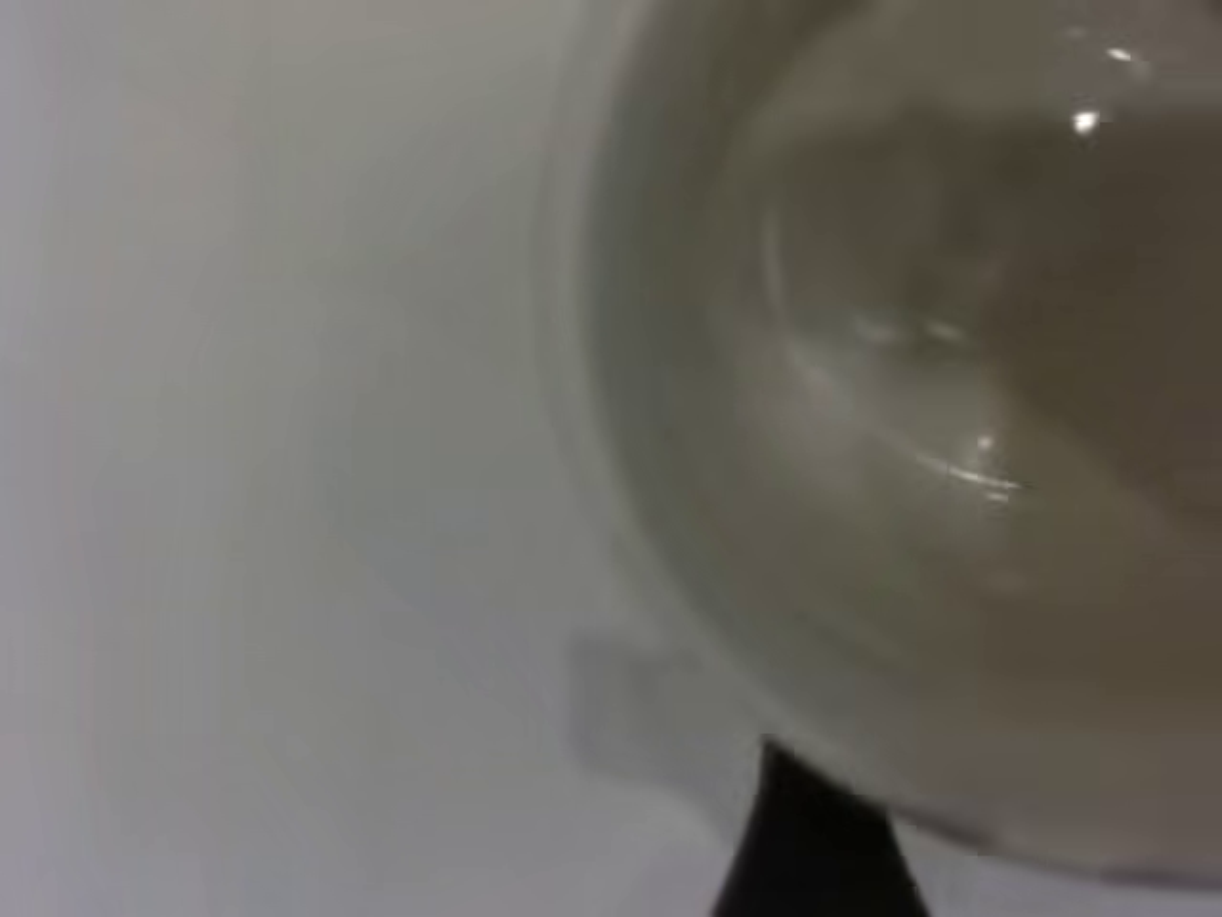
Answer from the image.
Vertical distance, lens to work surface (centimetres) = 18.3
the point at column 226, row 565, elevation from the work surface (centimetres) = 0.0
